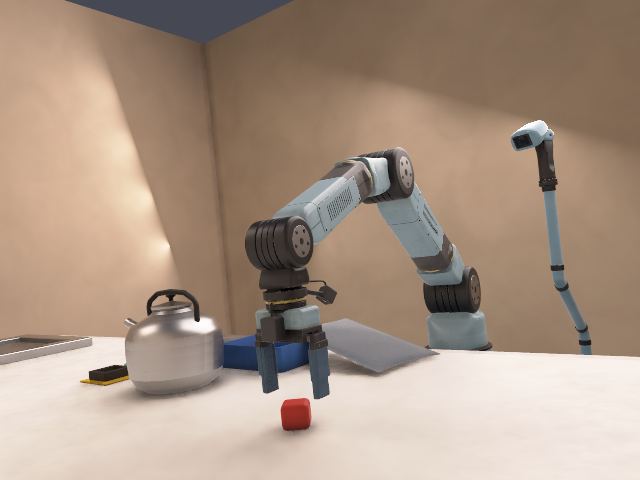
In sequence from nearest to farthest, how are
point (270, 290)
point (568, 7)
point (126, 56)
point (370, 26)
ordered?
point (270, 290) → point (568, 7) → point (370, 26) → point (126, 56)

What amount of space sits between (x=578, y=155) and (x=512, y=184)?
328 mm

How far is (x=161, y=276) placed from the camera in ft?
11.662

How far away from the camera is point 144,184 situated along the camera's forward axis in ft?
11.535

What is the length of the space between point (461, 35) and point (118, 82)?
2142 mm

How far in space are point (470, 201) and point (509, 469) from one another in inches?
91.78

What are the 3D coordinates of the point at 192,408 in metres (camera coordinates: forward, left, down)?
(0.997, 0.239, 0.316)

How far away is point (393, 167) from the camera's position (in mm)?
1122

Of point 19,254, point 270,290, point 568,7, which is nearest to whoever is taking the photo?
point 270,290

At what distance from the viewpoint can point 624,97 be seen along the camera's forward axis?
7.754 feet

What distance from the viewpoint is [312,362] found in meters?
0.783

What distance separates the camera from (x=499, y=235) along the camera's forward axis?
2.731 m

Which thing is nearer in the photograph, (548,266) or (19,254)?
(548,266)

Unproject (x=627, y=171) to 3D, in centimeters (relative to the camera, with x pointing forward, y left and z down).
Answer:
(236.9, -137.0, -30.5)

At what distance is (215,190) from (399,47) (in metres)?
1.731

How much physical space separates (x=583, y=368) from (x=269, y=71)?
10.187ft

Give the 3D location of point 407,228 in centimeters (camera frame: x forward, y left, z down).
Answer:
(127.0, -20.9, -2.7)

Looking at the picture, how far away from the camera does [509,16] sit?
2651 mm

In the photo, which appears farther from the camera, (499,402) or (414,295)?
(414,295)

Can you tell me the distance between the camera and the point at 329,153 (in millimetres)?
3366

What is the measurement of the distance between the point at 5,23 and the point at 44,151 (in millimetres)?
710

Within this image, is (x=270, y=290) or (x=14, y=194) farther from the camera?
(x=14, y=194)

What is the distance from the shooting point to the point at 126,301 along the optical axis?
3335 mm
